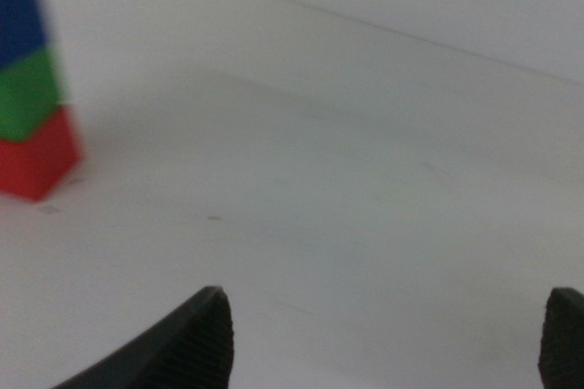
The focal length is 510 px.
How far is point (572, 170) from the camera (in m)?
0.471
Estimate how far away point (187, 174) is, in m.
0.391
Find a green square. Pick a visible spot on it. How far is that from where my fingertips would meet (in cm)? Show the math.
Where the fingertips would meet: at (391, 320), depth: about 11.9 cm
Green square: at (28, 87), depth: about 32.2 cm
Forward = object depth - fingertip depth = 32.2 - 11.9 = 20.3 cm
Right of the fingertips: about -21.5 cm
Down from the fingertips: about -9.2 cm
Total distance = sqrt(forward^2 + right^2 + down^2) = sqrt(20.3^2 + (-21.5)^2 + (-9.2)^2) = 31.0 cm
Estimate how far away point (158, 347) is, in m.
0.086
